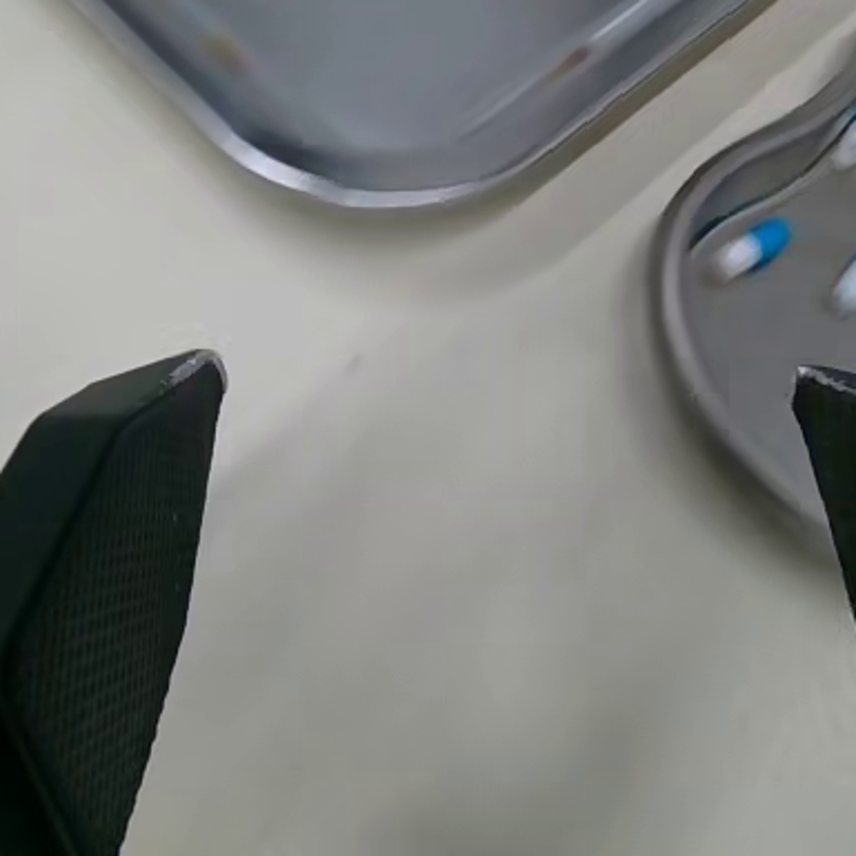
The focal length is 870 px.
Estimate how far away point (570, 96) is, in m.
0.185
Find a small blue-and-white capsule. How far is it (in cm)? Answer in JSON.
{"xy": [763, 243], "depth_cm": 19.0}
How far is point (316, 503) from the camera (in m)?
0.172
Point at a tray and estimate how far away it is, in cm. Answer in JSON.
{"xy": [407, 65], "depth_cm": 21.9}
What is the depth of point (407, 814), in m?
0.147
